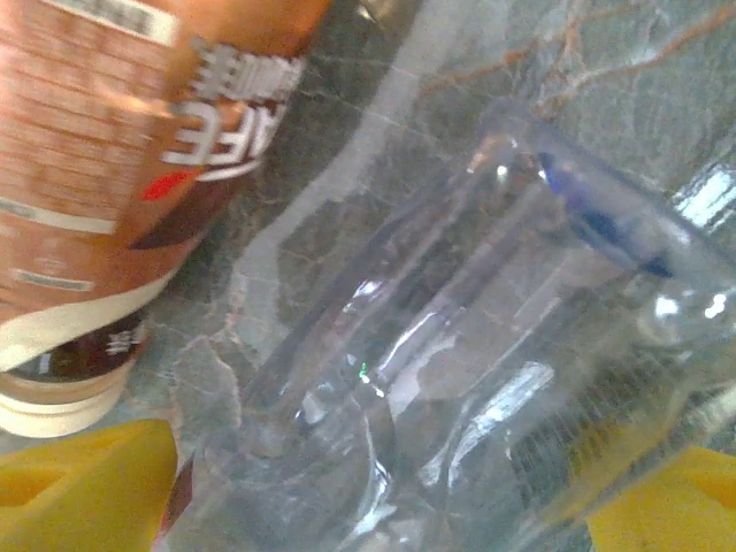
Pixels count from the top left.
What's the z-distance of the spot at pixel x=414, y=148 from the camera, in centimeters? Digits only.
9.4
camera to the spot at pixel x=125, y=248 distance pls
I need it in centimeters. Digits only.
7.2
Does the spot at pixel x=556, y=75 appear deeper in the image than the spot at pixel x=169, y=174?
yes
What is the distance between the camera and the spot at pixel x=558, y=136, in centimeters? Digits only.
8.7
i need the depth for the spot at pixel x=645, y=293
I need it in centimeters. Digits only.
9.3
